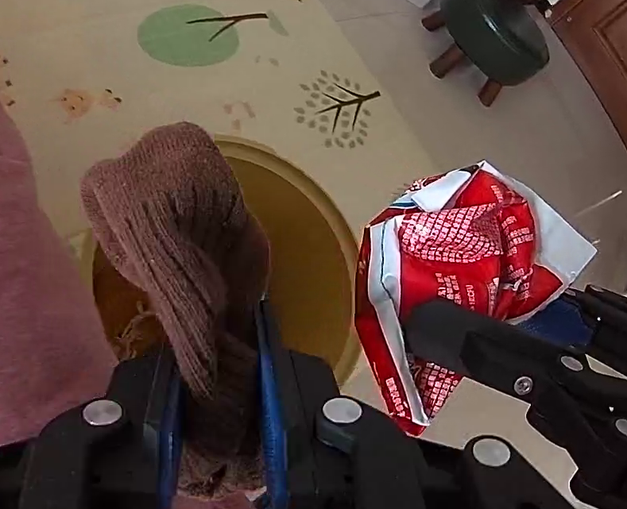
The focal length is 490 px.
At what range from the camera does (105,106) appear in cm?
70.0

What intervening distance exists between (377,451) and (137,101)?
774 mm

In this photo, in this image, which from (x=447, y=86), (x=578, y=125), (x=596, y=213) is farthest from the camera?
(x=578, y=125)

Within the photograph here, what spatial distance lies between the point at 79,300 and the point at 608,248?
1.825 m

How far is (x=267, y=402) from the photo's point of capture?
0.088 m

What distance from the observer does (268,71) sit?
0.906m

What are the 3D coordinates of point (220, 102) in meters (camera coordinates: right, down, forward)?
(-0.160, -0.268, 0.821)

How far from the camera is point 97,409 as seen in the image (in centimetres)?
7.8

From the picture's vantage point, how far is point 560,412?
0.344 ft

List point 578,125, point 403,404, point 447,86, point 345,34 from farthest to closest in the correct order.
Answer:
point 578,125, point 447,86, point 345,34, point 403,404

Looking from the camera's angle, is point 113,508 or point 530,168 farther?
point 530,168

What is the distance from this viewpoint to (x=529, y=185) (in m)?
1.345

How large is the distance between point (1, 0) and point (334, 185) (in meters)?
0.703

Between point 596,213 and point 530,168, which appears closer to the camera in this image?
point 530,168

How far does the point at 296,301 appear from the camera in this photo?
1.940ft

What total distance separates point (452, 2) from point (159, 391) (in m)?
1.333

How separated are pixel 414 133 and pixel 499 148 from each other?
36.1 cm

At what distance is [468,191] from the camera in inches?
6.05

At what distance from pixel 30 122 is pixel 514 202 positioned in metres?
0.698

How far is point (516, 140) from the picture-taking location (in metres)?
1.389

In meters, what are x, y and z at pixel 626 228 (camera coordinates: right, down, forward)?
(1.312, -0.065, 1.727)

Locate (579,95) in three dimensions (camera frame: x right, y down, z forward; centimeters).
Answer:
(123.9, -66.1, 190.0)

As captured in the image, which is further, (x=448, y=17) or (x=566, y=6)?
(x=566, y=6)
